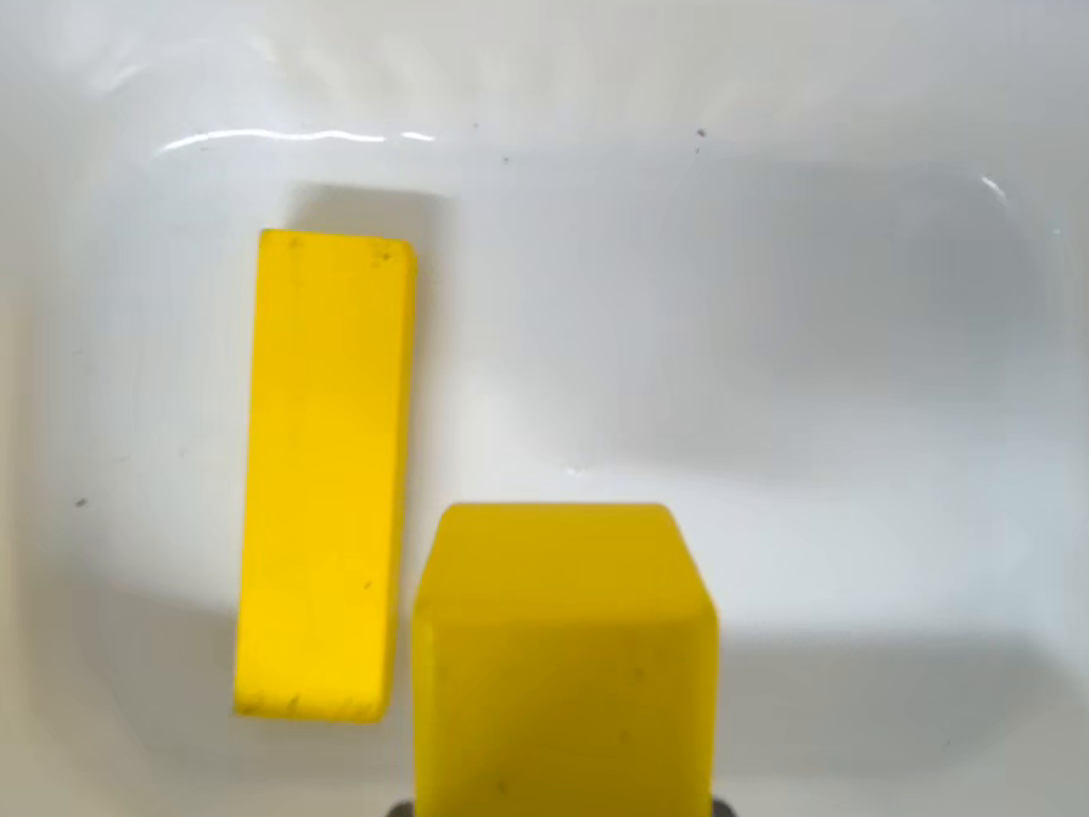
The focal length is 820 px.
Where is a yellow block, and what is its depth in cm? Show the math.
Position in the image: (566, 615)
Edge pixels: (415, 810), (709, 810)
Size in pixels = 709 − 415 = 294 px
Real size ≈ 2.8 cm
Distance from the camera = focal length × real size ÷ size in pixels = 820 × 2.8 ÷ 294 = 7.8 cm
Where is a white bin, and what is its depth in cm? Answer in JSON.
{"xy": [914, 240], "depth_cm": 17.9}
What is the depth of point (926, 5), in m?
0.12
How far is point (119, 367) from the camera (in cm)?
17.0
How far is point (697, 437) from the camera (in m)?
0.18
